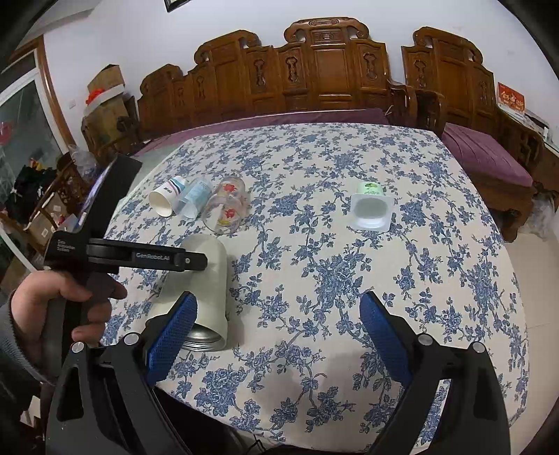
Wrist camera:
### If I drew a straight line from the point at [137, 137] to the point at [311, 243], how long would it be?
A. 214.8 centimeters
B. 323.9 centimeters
A

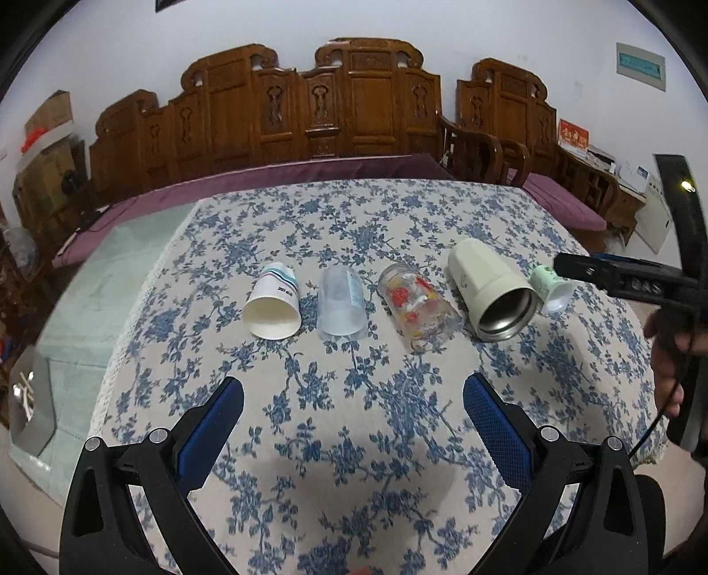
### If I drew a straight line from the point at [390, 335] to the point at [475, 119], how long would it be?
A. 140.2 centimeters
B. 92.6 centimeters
A

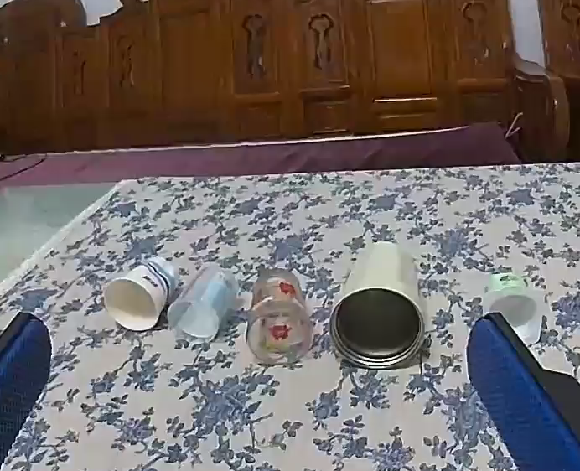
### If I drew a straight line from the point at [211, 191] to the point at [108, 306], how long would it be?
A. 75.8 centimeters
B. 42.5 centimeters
B

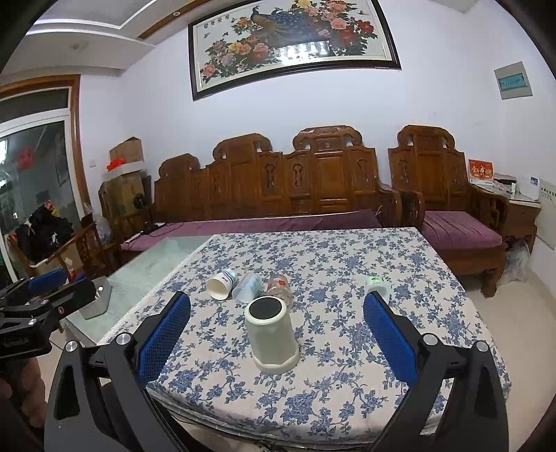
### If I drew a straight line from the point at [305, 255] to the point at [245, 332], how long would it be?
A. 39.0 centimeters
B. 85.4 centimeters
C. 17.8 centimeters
A

